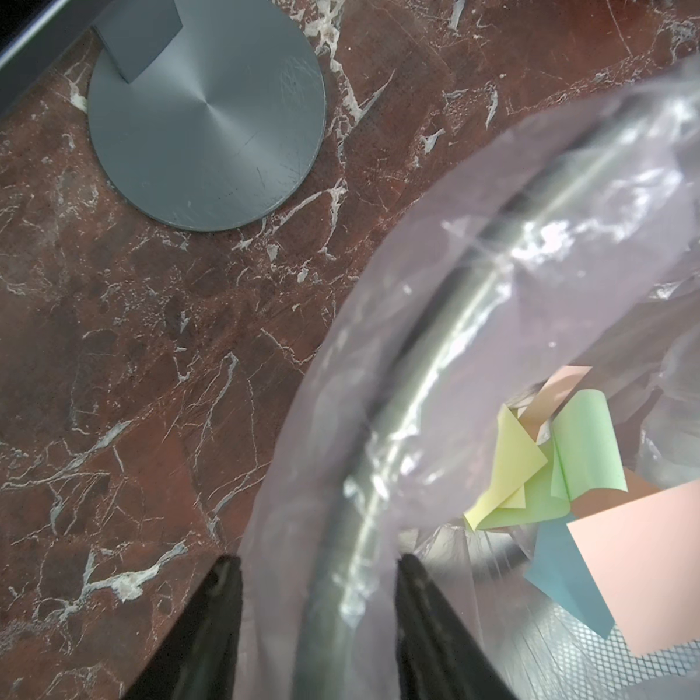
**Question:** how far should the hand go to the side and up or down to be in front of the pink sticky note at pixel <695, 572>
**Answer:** The in-plane displacement between the gripper axis and the pink sticky note at pixel <695, 572> amounts to 0.165 m to the right and 0.069 m down.

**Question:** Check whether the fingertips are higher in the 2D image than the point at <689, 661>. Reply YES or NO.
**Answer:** YES.

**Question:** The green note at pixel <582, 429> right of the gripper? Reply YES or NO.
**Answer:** YES

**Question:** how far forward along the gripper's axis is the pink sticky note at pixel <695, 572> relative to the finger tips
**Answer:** The axial distance from the jaws to the pink sticky note at pixel <695, 572> is 0.047 m.

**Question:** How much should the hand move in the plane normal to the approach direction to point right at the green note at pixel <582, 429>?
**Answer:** To line the gripper up with the green note at pixel <582, 429> in its own frame, it should move 0.150 m to the right and 0.048 m down.

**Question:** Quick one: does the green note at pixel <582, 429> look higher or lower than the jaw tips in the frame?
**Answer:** In the frame, the green note at pixel <582, 429> appears higher than the jaw tips.

